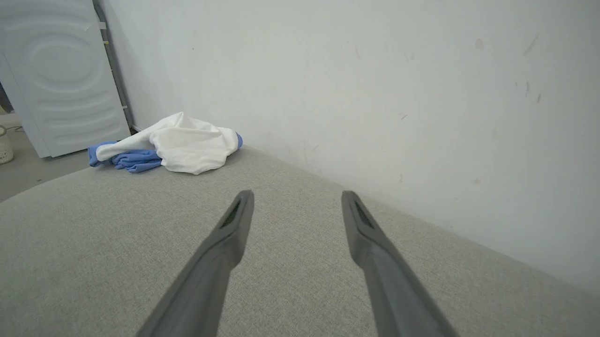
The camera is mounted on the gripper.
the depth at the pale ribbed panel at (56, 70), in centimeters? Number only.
116.2

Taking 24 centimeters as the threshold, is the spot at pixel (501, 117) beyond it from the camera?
Yes.

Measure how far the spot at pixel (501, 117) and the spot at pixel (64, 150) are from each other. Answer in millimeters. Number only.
1939

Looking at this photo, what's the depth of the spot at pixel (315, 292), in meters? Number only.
0.227

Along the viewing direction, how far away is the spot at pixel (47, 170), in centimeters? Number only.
120.5

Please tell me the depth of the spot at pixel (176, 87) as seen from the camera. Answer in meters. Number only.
1.012

